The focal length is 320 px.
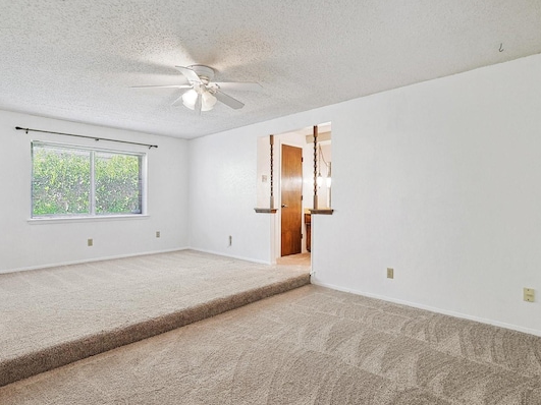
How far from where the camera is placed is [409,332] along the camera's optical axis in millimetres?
2813

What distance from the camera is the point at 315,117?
435 centimetres

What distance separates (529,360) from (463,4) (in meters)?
2.48

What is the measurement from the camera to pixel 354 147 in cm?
394

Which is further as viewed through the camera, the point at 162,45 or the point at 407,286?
the point at 407,286

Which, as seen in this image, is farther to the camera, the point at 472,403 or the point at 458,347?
the point at 458,347

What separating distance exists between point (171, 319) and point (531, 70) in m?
3.75

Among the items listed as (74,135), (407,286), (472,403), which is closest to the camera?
(472,403)

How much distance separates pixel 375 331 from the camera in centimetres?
283

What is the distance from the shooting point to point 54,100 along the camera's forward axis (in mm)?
3826

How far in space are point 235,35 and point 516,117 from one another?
248 centimetres

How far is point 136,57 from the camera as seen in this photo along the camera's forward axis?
2.71 metres

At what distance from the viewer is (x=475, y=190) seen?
10.1ft

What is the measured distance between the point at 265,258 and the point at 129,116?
2957 millimetres

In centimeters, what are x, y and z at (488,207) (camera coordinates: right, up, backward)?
(198, -4, -301)

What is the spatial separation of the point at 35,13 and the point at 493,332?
4.26 meters

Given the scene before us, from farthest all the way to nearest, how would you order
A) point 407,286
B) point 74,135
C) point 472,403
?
point 74,135, point 407,286, point 472,403

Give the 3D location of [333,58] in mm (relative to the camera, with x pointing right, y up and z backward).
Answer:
(540, 1244, -2813)

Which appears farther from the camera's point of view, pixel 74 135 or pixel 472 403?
pixel 74 135

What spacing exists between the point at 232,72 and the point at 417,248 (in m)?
2.59

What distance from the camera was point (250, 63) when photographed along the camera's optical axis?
2.87m

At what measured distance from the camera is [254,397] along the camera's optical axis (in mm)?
1872

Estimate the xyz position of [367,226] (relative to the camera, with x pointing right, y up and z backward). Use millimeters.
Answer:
(1133, -284, -3824)
